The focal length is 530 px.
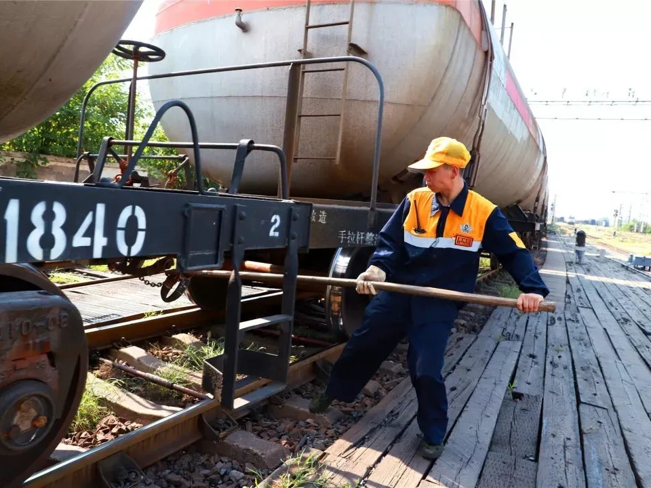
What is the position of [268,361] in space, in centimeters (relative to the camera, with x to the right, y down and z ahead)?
(-29, 60, 273)

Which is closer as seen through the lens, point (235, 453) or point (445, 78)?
point (235, 453)

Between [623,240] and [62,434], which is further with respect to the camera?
[623,240]

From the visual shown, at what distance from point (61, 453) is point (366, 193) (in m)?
3.41

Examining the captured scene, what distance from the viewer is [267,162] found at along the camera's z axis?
4.65 m

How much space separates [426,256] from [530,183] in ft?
33.7

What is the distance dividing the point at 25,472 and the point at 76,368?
43cm

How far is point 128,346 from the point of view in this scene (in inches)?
163

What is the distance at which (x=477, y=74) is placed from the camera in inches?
197

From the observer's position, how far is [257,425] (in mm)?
3346

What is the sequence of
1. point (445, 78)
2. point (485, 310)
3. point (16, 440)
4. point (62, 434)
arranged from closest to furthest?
point (16, 440) < point (62, 434) < point (445, 78) < point (485, 310)

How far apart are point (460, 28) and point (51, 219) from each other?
379 centimetres

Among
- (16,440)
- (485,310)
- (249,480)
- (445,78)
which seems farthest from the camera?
(485,310)

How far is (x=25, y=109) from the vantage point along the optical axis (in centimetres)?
188

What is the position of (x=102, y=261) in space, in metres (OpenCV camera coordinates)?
(-1.23, 0.10, 2.90)

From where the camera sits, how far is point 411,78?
4.19m

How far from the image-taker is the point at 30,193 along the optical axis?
4.91 feet

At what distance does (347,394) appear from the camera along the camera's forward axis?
11.2 feet

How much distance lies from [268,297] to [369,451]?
293 centimetres

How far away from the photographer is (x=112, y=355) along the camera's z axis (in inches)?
156

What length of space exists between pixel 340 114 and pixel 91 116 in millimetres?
11279

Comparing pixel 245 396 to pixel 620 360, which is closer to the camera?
pixel 245 396

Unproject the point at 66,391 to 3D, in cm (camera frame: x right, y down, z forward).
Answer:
(-94, 53, 190)
